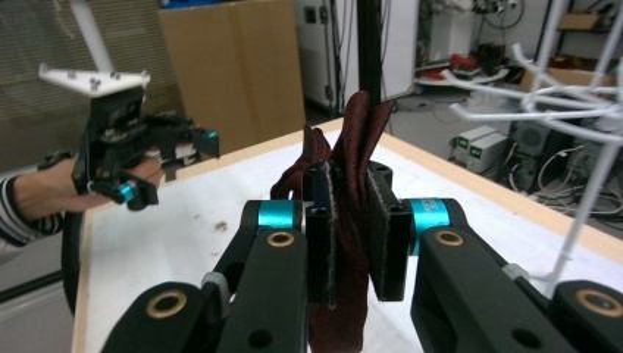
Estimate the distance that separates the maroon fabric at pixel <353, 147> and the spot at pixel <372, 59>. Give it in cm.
137
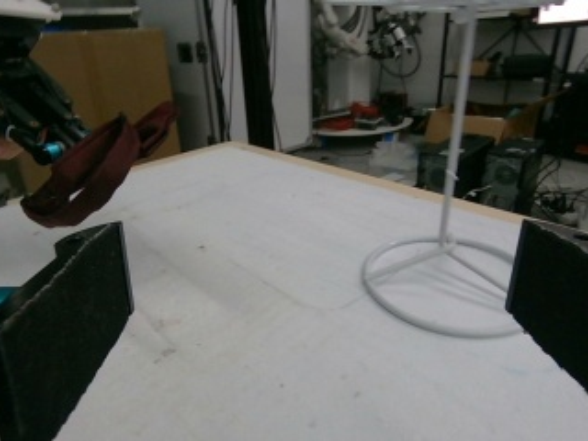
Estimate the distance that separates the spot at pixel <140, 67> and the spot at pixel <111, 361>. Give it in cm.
195
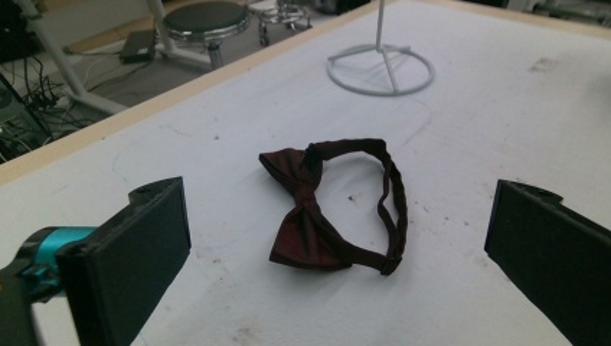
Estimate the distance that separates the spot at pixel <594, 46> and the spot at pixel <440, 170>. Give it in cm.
37
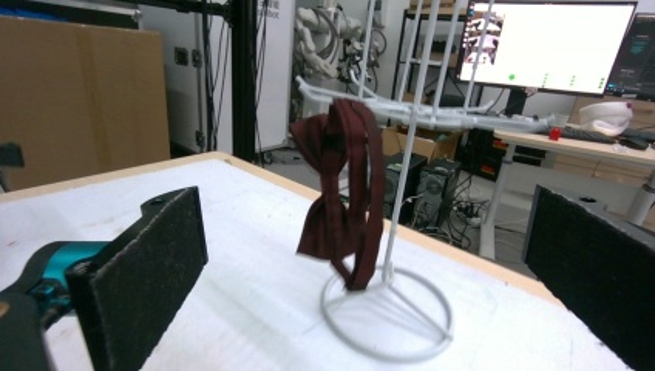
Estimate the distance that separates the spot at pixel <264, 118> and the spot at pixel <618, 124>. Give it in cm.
217
